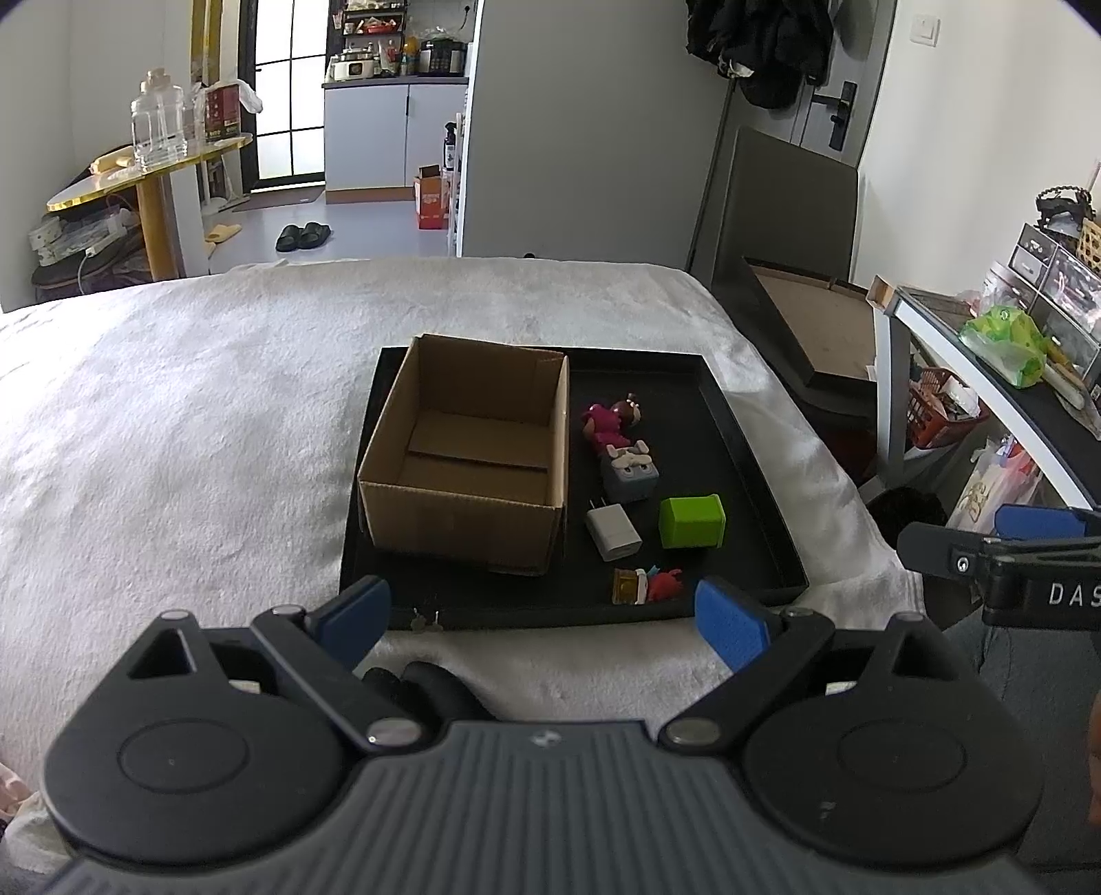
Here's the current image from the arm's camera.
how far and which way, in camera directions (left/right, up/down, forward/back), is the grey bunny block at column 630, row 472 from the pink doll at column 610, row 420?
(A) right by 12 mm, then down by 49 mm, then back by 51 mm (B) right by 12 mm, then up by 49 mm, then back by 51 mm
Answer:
A
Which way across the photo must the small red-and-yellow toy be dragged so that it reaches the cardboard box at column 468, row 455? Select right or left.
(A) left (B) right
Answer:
A
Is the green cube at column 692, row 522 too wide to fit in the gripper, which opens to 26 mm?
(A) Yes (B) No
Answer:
A
